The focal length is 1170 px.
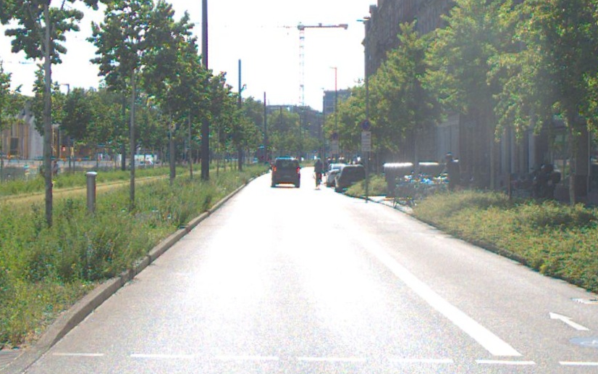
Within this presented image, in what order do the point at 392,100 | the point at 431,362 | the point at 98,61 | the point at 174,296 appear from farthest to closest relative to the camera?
the point at 392,100
the point at 98,61
the point at 174,296
the point at 431,362

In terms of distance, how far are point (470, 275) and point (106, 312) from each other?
702 cm

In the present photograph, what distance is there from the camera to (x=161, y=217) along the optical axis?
2549cm

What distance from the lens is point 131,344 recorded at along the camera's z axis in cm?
999

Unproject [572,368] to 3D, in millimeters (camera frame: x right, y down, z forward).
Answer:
(2138, 1351, 9172)

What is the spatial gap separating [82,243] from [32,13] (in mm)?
3910

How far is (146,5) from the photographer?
26037 millimetres

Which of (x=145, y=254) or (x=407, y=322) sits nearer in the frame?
(x=407, y=322)

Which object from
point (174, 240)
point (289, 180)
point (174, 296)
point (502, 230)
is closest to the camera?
point (174, 296)

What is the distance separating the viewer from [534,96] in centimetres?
2595

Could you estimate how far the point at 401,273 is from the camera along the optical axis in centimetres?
1733

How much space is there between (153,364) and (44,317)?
90.7 inches

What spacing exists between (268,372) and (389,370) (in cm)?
92

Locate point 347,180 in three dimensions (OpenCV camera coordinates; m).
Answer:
(2.74, -0.35, 65.30)

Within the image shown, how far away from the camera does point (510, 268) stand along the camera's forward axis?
18.7 metres

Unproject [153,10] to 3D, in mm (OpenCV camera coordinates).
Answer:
(-3295, -3821, 26481)

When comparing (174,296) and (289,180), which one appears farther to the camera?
(289,180)

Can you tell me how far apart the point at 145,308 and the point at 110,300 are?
818 mm

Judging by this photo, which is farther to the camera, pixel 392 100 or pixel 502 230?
pixel 392 100

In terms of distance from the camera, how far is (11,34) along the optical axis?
16.7m

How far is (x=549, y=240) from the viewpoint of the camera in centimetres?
1971

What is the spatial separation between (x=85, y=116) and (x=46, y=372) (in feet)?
225

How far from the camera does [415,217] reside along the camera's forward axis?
3550cm
